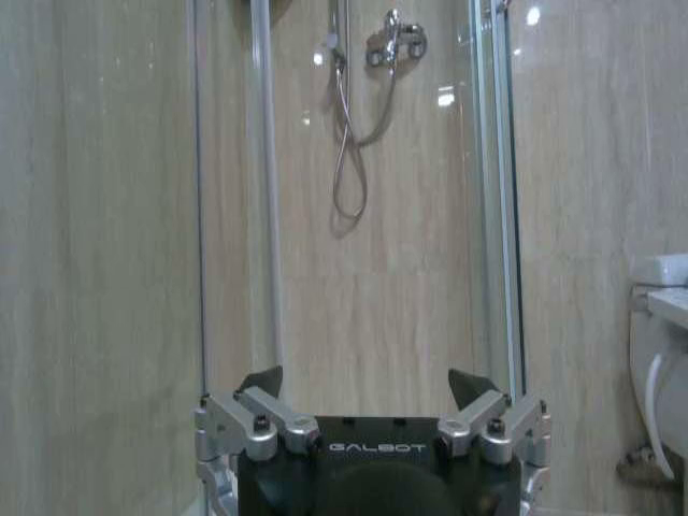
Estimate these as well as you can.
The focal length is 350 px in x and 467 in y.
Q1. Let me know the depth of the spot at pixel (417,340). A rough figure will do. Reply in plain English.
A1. The scene depth at the spot at pixel (417,340) is 1.2 meters.

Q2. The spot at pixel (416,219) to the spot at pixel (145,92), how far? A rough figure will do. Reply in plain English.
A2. The actual distance between the spot at pixel (416,219) and the spot at pixel (145,92) is close to 0.9 meters.

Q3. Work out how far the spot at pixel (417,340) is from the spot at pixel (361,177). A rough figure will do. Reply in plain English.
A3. A straight line from the spot at pixel (417,340) to the spot at pixel (361,177) would be 0.5 meters long.

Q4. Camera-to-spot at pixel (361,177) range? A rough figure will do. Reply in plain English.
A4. The spot at pixel (361,177) is at a depth of 1.3 meters.

